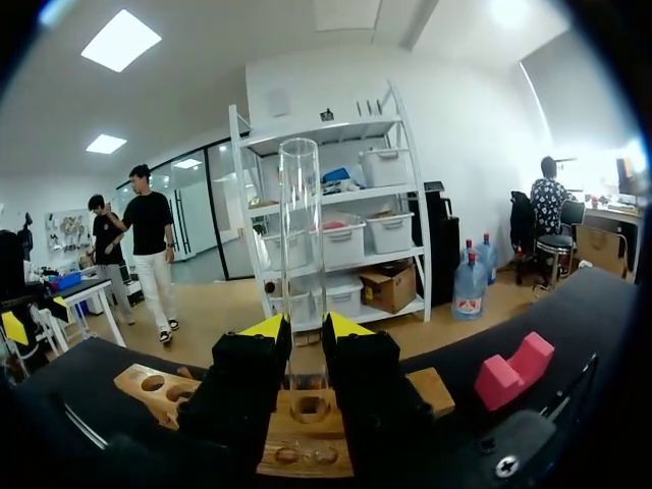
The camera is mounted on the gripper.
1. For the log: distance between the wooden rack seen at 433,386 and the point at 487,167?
2.29 m.
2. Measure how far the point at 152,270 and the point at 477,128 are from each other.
3.50 m.
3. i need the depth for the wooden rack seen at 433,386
0.08 m.
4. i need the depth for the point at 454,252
1.41 m.
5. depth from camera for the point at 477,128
1.44 m.
